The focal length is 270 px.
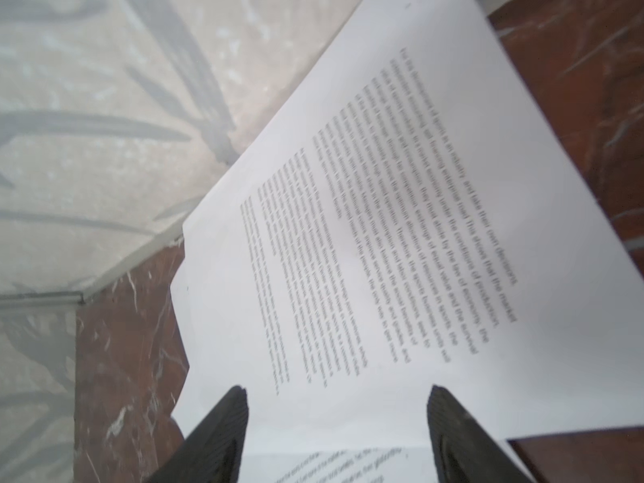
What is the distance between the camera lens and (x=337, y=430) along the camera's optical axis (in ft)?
0.529

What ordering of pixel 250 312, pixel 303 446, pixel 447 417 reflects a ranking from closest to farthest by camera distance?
1. pixel 447 417
2. pixel 303 446
3. pixel 250 312

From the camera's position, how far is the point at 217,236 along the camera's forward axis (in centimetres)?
26.0

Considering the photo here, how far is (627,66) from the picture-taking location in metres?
0.096

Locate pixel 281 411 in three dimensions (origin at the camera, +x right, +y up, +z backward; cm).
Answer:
(-2.8, -11.2, -19.1)

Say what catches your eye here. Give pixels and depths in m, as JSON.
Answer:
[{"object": "top sheet", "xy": [418, 250], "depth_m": 0.140}]

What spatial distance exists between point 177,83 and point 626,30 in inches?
8.76

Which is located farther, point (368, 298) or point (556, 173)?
point (368, 298)

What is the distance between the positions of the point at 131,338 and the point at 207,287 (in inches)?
7.72

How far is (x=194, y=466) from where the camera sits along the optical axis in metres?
0.063

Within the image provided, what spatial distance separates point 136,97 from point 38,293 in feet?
1.942

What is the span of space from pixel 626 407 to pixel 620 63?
4.63 inches

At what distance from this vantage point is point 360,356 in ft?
0.510

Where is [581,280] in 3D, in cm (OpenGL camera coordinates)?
(10.0, -1.4, -9.9)

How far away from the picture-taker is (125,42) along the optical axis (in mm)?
152

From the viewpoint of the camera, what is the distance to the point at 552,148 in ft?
0.354

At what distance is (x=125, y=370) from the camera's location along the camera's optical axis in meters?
0.379

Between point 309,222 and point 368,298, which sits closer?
point 368,298
